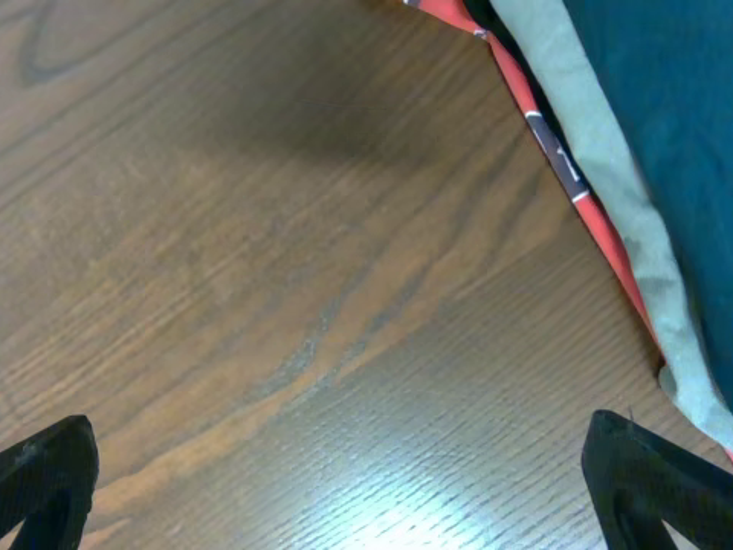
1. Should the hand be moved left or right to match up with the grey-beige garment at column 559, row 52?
Looks like right.
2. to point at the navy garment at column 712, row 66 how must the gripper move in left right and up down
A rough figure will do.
14 cm to the right and 7 cm up, then it's aligned.
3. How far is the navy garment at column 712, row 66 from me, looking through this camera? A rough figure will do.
Its depth is about 19 cm.
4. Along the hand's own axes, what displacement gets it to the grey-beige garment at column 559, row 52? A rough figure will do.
The fingertips will meet the grey-beige garment at column 559, row 52 after a gripper-frame move of 9 cm to the right, 7 cm up and 15 cm forward.
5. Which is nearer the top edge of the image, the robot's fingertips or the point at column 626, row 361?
The point at column 626, row 361 is nearer the top of the image than the robot's fingertips.
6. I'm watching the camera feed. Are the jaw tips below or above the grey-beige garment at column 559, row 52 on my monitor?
In the image, the jaw tips are below the grey-beige garment at column 559, row 52.
